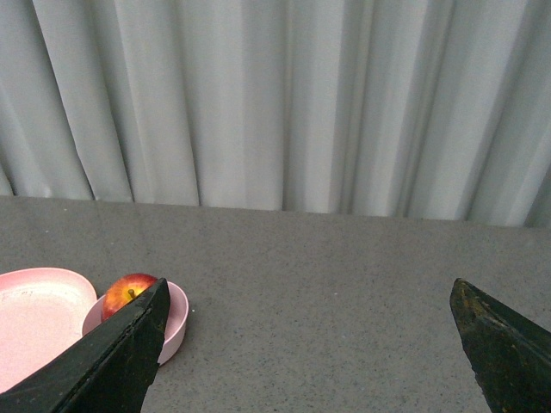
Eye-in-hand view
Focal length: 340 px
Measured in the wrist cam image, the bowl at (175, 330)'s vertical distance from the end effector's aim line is 0.26 meters down.
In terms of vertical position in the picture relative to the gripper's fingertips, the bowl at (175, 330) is further down.
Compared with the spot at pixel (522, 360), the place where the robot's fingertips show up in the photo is higher.
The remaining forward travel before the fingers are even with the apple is 0.21 meters.
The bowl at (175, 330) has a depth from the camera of 0.41 meters.
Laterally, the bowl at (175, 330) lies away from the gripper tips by 0.13 meters to the left.
